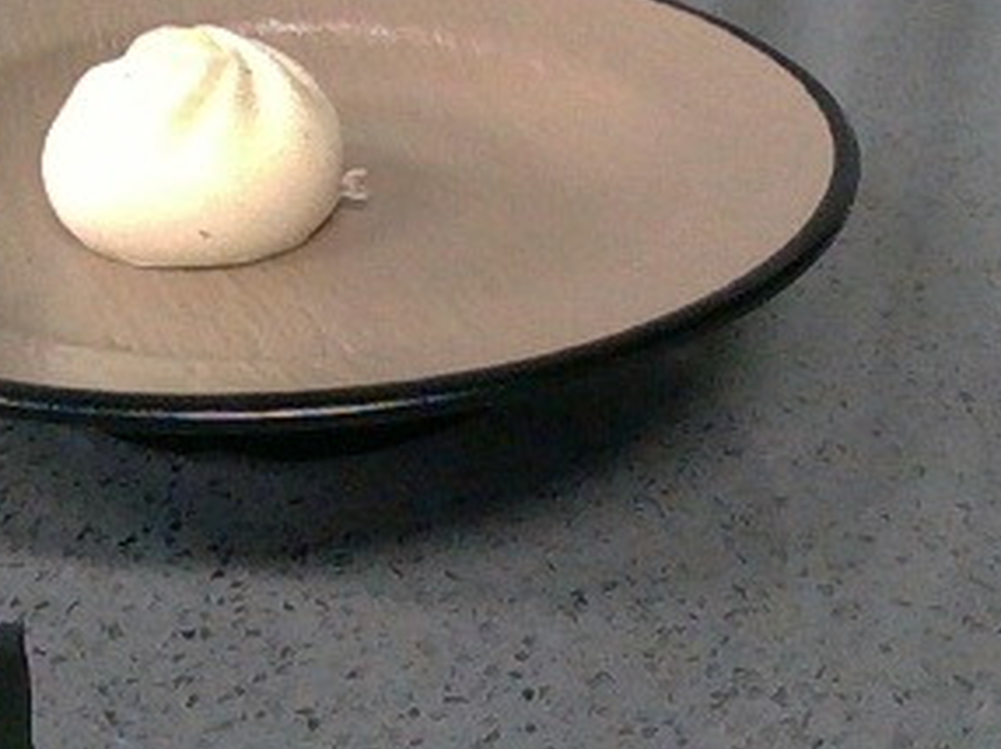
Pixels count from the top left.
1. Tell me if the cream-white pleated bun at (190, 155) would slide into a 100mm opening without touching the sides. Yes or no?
yes
